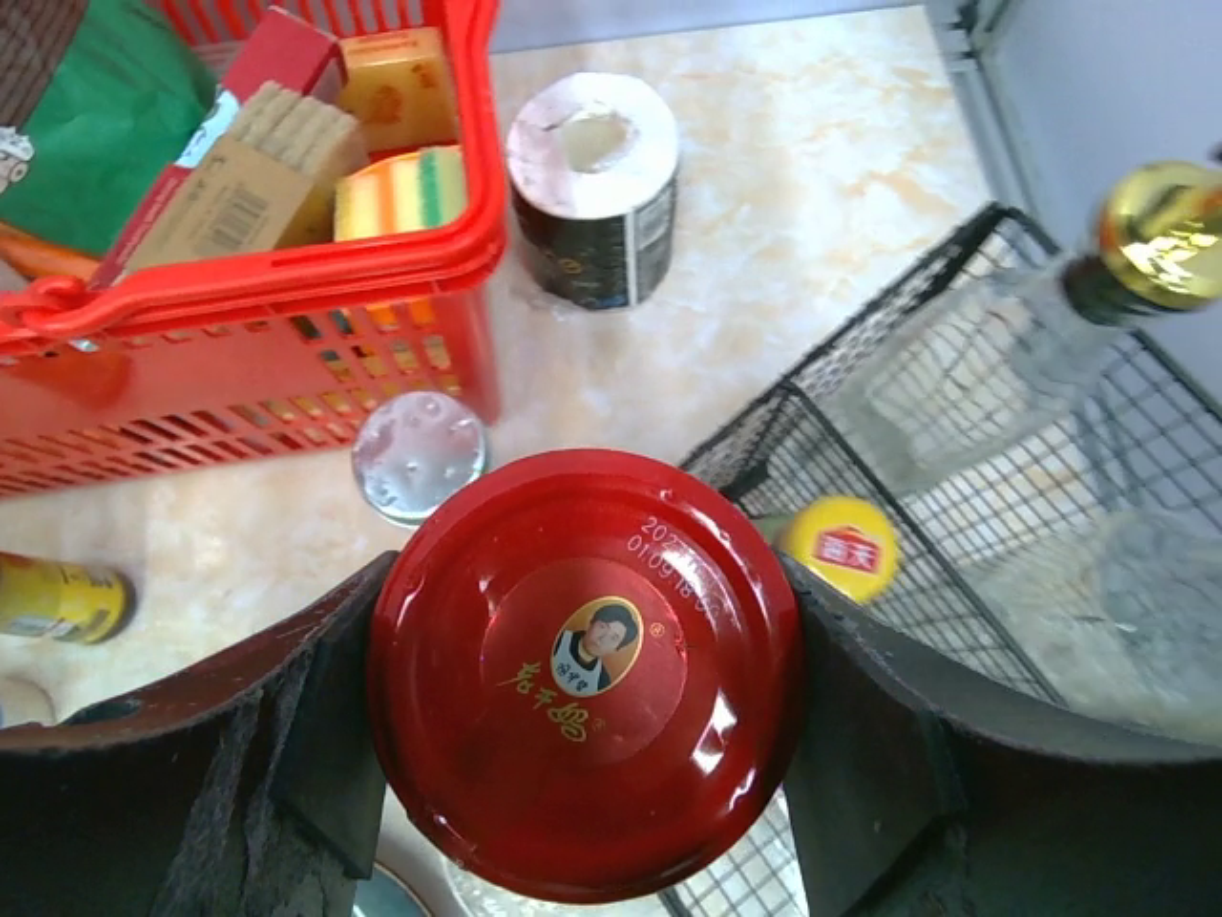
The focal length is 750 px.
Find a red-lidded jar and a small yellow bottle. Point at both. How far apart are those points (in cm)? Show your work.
Red-lidded jar: pixel (587, 679), depth ~ 10.9 cm
Small yellow bottle: pixel (73, 602), depth ~ 39.2 cm
Difference in the image plane ~ 28.4 cm
Depth difference = 39.2 - 10.9 = 28.3 cm
Total distance = sqrt(difference in the image plane**2 + depth difference**2) = sqrt(28.4**2 + 28.3**2) = 40.1 cm
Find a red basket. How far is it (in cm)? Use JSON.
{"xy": [201, 363], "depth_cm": 30.7}
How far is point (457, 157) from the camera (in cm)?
35.3
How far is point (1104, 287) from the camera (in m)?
0.178
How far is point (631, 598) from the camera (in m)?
0.111
